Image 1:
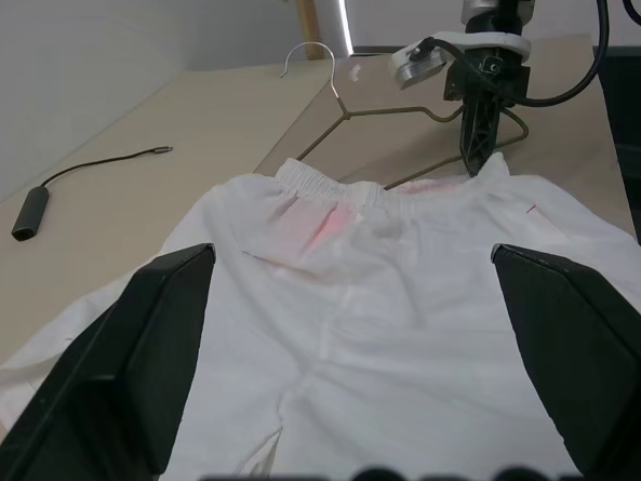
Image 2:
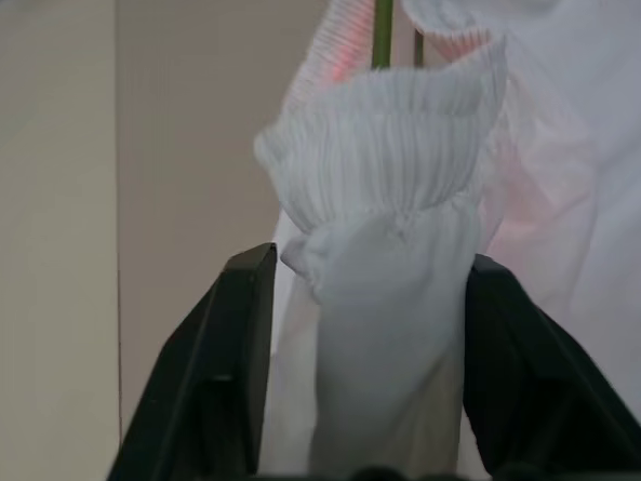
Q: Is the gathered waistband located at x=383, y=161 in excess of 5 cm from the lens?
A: Yes
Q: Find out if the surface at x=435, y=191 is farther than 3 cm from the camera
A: Yes
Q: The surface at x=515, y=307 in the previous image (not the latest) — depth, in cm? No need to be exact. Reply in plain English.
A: About 10 cm from the camera.
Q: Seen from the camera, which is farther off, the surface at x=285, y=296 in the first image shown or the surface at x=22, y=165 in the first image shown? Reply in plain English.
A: The surface at x=22, y=165 in the first image shown sits farther back.
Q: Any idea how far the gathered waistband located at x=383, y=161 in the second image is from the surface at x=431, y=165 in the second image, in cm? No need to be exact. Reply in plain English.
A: Around 1 cm, point to point.
